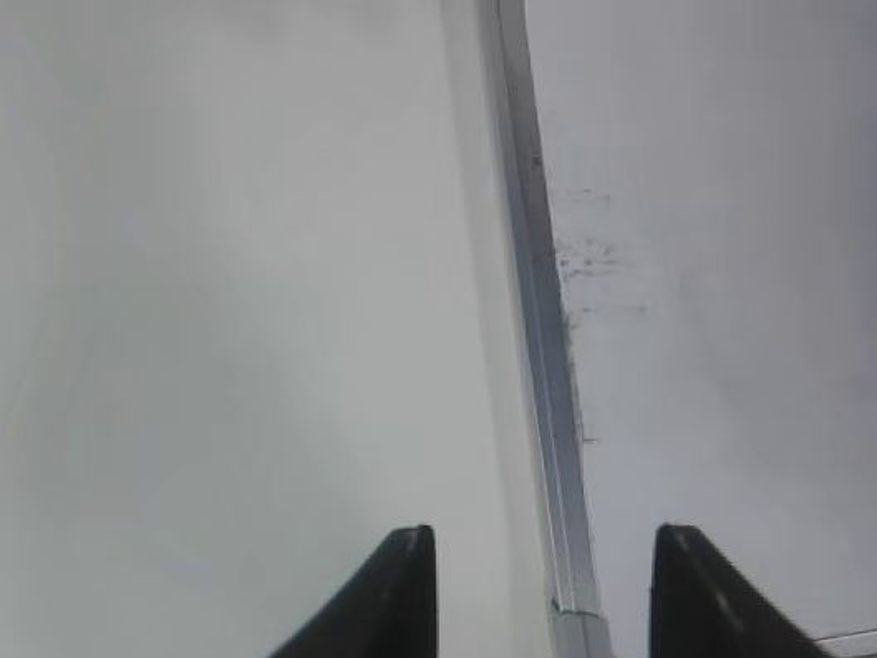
Q1. Under 32 centimeters from my fingertips to the blackboard at <796, 332>? Return JSON.
A1. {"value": true}

